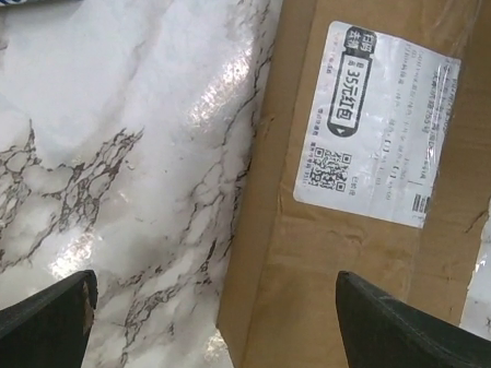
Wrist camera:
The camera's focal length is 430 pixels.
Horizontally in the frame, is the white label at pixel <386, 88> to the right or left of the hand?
right
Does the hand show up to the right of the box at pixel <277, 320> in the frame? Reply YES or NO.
NO
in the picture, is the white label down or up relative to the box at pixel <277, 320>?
up
